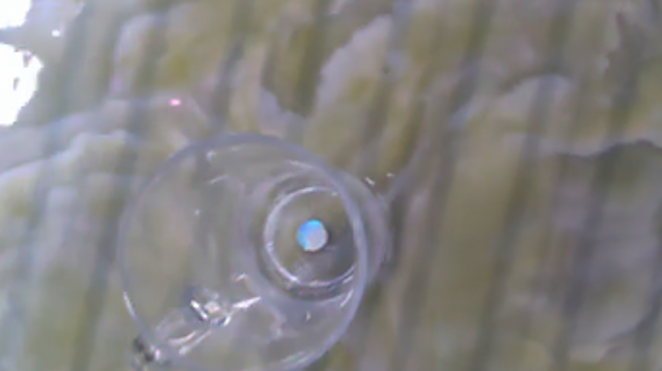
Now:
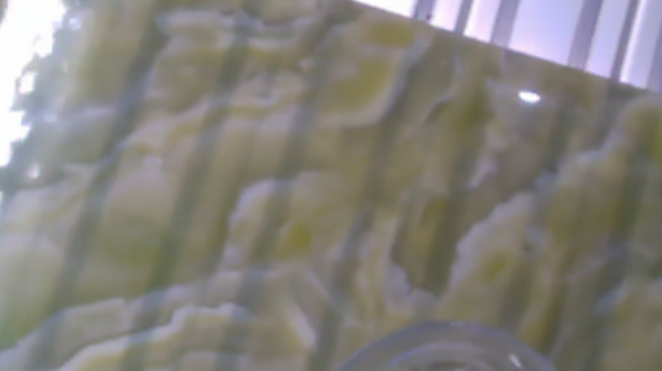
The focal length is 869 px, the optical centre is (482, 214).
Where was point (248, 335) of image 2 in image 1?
[137, 158]
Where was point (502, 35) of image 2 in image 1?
out of view
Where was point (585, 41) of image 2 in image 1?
out of view
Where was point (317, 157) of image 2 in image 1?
out of view
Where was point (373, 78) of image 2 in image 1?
out of view
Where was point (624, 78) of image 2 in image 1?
out of view
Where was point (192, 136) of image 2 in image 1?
out of view
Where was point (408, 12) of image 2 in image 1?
out of view
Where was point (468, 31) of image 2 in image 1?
out of view
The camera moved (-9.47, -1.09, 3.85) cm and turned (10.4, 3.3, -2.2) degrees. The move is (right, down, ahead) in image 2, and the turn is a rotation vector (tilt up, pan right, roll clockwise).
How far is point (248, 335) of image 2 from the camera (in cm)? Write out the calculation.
Match in image 1: (137, 158)
Lens distortion: small
Corrected for the turn = (137, 158) rotated by (-10.4, -3.3, 2.2) degrees = (76, 302)
Shift in x = 76 − 248 = -172 px
Pixels from centre = 76 − 482 = -406 px
Depth = (focal length × move right − pixels from centre × move ahead) ÷ shift = (869 × (-9.47) − (-406) × 3.85) ÷ (-172) = (-8229.43 − (-1563.1)) ÷ (-172) = -6666.33 ÷ (-172) = 38.8 cm
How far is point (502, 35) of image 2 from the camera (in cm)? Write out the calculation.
Match in image 1: out of view, so can't triangulate
Depth ≈ 42.7 cm
